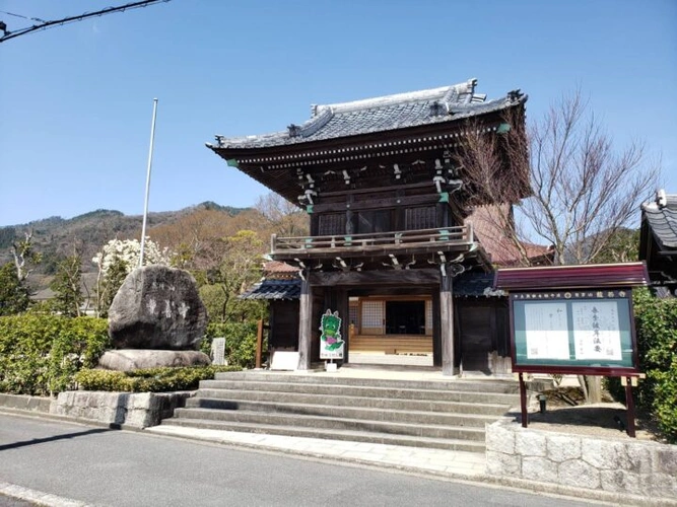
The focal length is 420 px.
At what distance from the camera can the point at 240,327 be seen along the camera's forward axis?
57.9 ft

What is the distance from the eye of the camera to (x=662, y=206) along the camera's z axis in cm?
748

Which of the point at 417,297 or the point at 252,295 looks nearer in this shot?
the point at 252,295

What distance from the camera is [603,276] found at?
617cm

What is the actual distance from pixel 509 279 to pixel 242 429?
253 inches

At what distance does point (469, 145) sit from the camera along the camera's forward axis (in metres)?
11.8

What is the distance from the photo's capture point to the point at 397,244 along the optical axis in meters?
12.9

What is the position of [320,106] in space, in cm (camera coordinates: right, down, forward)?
(-85, -682, 1959)

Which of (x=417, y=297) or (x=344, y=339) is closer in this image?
(x=344, y=339)

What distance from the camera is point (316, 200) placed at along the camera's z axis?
51.8 ft

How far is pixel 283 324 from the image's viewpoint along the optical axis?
16141 millimetres

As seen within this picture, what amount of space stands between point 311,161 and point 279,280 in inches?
201

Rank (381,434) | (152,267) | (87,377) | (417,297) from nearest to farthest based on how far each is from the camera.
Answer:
1. (381,434)
2. (87,377)
3. (152,267)
4. (417,297)

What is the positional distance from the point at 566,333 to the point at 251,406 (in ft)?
23.5

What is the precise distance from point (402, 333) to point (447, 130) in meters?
14.0

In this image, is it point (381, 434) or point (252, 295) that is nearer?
point (381, 434)

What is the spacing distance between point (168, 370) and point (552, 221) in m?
10.5

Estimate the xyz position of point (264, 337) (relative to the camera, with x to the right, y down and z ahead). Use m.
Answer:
(-3.11, 3.51, 17.69)

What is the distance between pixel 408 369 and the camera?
14.4 metres

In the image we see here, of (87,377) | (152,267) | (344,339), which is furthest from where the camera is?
(344,339)

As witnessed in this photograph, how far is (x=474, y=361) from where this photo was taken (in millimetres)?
13664

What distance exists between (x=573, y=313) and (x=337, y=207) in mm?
10030

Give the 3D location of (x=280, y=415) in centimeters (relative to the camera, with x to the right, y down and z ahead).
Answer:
(-131, 366, 953)
